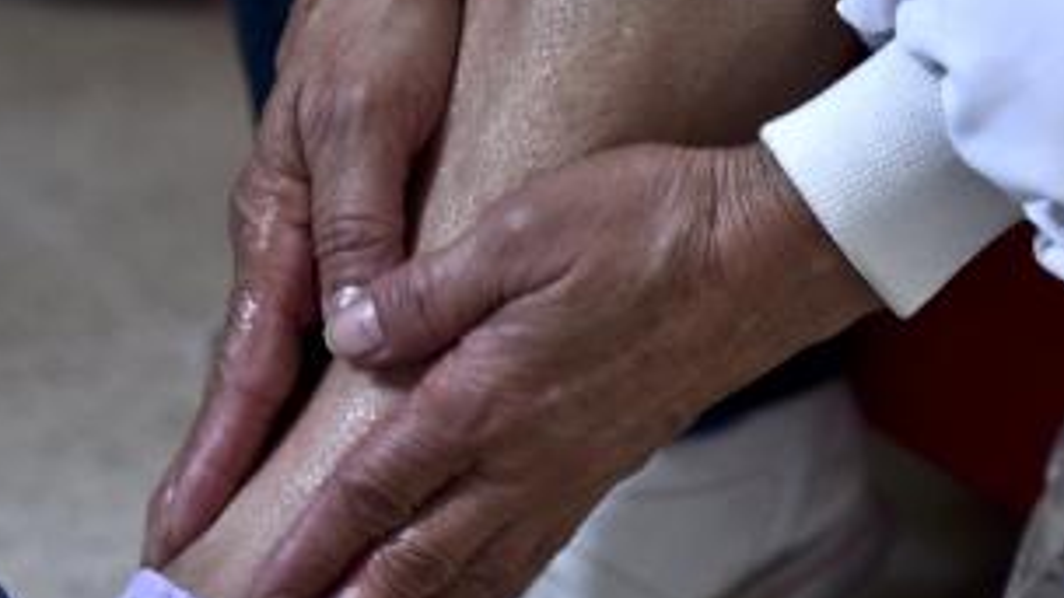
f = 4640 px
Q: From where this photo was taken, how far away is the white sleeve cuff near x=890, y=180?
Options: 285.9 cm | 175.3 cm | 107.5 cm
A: 107.5 cm
